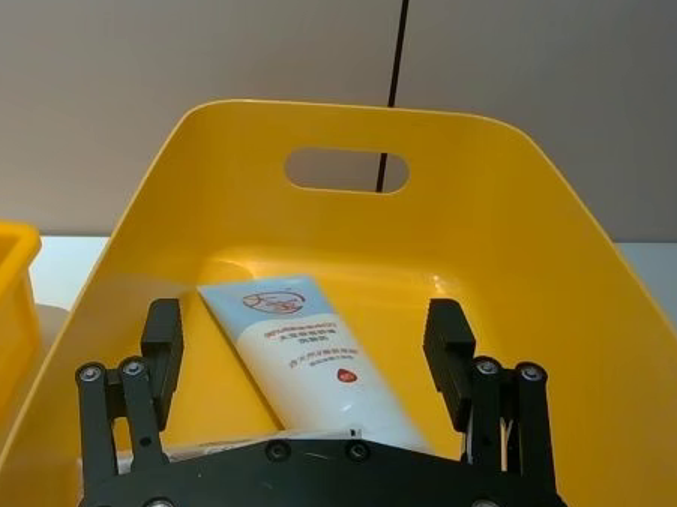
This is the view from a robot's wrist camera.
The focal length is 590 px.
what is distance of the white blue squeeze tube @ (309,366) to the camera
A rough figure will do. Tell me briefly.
Depth: 301 millimetres.
